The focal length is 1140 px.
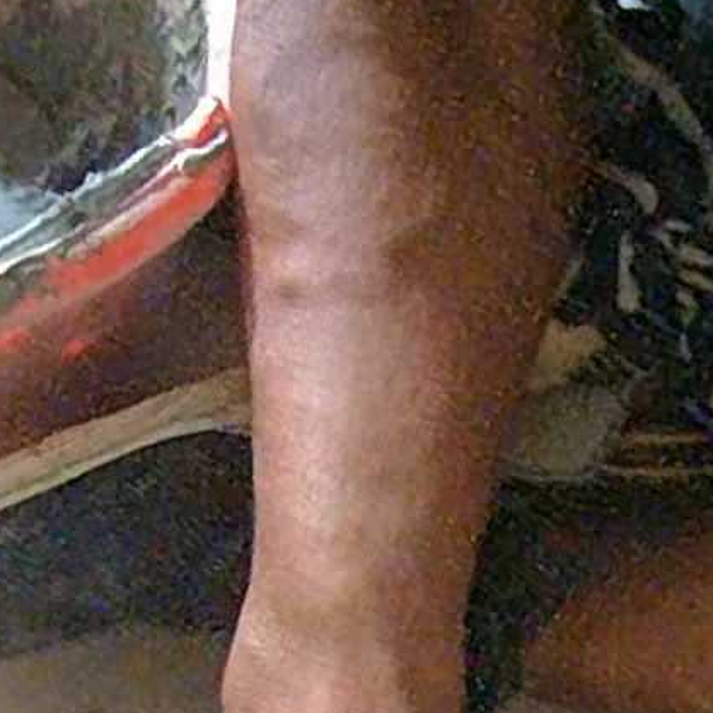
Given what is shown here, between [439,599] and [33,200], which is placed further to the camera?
[33,200]

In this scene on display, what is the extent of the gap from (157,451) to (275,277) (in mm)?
66

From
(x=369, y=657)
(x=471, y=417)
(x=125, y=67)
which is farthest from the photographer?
(x=125, y=67)

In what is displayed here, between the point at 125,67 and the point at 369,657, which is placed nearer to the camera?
the point at 369,657

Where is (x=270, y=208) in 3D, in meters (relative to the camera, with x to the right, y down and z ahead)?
(-0.023, -0.039, 0.304)

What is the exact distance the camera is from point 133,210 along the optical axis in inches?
12.09

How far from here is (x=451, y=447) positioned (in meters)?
0.291

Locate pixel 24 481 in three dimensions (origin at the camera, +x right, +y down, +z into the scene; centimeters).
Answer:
(-9.2, 3.5, 31.0)

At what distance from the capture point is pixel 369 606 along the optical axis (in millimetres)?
268

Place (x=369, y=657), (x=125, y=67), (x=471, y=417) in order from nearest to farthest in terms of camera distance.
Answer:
(x=369, y=657) < (x=471, y=417) < (x=125, y=67)

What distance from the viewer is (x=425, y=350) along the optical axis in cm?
29.1

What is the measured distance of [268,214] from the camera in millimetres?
305

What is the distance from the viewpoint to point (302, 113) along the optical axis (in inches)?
11.85

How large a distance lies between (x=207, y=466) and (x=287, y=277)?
0.071 m

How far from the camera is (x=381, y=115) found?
0.973ft

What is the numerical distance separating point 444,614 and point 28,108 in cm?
27.1

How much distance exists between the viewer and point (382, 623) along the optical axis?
26.7cm

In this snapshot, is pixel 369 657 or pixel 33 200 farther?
pixel 33 200

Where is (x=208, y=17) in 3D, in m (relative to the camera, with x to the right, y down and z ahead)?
(-0.048, -0.109, 0.371)

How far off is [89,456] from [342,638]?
9.6 cm

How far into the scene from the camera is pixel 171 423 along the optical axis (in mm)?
331

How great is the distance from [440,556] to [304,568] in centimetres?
3.4

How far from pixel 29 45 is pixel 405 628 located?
28.7 centimetres
